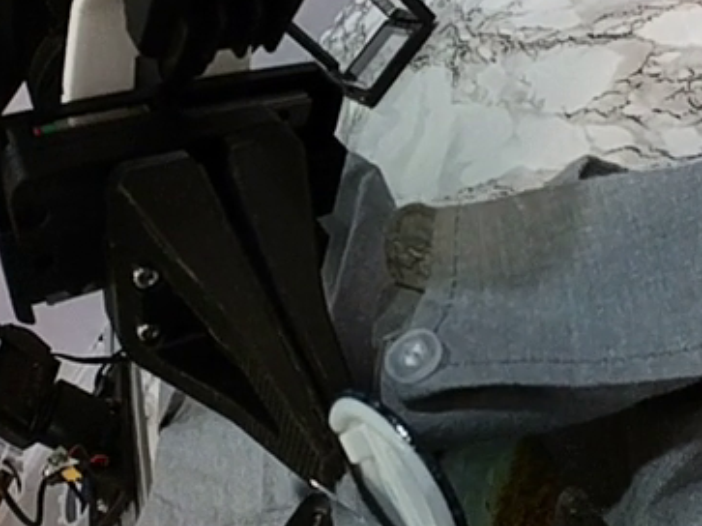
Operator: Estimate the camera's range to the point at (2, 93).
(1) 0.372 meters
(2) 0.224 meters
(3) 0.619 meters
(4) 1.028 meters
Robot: 2
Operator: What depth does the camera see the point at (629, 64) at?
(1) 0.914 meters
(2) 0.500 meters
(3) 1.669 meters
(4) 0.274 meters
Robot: 4
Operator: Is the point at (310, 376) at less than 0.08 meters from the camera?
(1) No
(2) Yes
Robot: 1
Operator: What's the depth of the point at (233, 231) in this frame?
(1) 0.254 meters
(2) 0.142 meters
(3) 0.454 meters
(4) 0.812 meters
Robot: 2
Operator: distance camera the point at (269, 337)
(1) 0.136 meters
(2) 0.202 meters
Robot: 1
